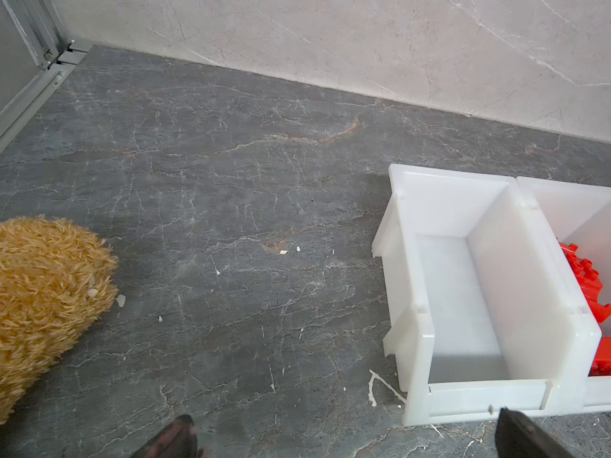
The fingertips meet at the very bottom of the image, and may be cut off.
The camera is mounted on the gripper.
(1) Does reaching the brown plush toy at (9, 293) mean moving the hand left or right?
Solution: left
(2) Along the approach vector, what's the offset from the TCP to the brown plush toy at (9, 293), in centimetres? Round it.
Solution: 7 centimetres
